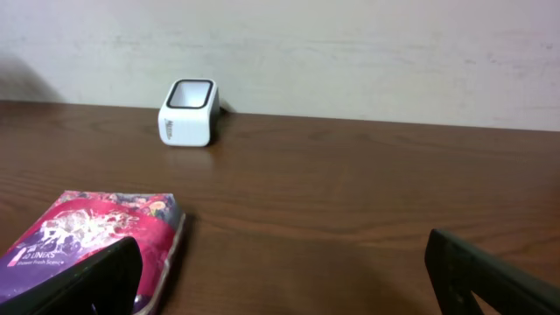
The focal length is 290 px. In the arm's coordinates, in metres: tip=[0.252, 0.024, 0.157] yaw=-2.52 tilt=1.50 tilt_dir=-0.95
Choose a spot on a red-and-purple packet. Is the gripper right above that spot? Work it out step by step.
Red-and-purple packet: pixel (88, 219)
Spot straight below the gripper: below the picture
Error right in the picture ≈ -0.172 m
Error up in the picture ≈ 0.128 m
Picture right, in the arm's axes = (cos(yaw), sin(yaw)) = (cos(-2.52), sin(-2.52)) = (-0.813, -0.582)
Picture up, in the arm's axes = (-sin(yaw), cos(yaw)) = (0.582, -0.813)
Move = error right × picture right + error up × picture up = -0.172 × (-0.813, -0.582) + 0.128 × (0.582, -0.813) = (0.214, -0.004) m
Target = tip + move = (0.252, 0.024) + (0.214, -0.004) = (0.466, 0.020) m
Distance to move = √(0.214² + (-0.004)²) = 0.214 m
Lined up (within 0.02 m)? 0.214 ≥ 0.02, so no
